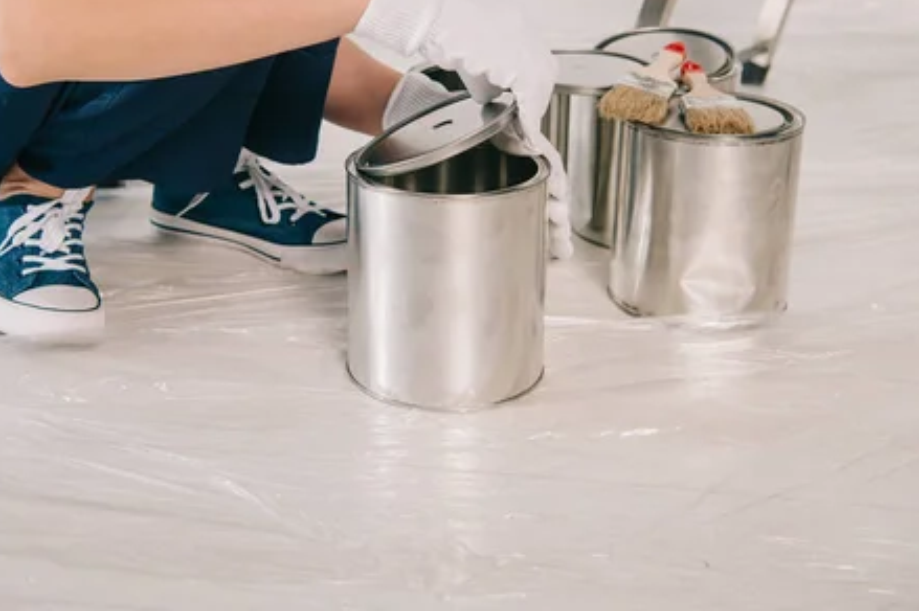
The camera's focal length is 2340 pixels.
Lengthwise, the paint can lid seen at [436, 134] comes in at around fourteen centimetres.
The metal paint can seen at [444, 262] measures sixteen centimetres across.
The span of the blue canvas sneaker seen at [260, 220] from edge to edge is eight centimetres.
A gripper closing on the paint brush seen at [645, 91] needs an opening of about five centimetres.
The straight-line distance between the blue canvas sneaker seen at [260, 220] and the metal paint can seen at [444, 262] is thirty-seven centimetres.
